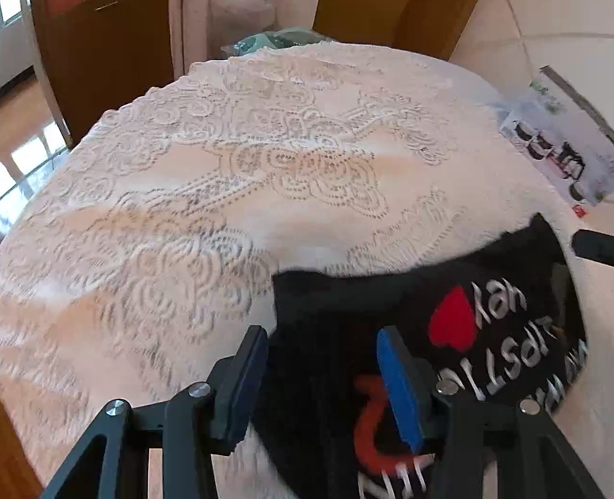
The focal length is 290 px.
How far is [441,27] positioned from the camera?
511mm

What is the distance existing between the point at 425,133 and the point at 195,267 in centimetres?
30.0

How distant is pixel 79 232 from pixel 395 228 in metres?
0.272

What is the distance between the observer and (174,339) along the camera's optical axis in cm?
16.7

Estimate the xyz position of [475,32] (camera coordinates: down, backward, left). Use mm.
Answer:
(-573, -505, -427)

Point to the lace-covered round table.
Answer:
[238,163]

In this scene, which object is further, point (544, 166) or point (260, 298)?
point (544, 166)

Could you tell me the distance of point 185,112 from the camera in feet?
0.909

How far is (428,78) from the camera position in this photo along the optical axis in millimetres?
404

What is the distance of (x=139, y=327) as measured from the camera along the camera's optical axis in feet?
0.544

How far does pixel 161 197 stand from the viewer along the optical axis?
224 millimetres

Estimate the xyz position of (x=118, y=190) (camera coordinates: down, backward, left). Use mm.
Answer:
(-54, -218, 169)

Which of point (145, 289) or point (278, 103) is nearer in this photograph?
point (145, 289)

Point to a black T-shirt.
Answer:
[419, 316]

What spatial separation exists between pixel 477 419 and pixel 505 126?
0.478m

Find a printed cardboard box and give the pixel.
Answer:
(567,149)

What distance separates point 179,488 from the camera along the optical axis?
0.040 meters

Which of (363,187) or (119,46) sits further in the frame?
(119,46)

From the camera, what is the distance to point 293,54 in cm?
36.3

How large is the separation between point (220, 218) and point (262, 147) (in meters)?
0.087
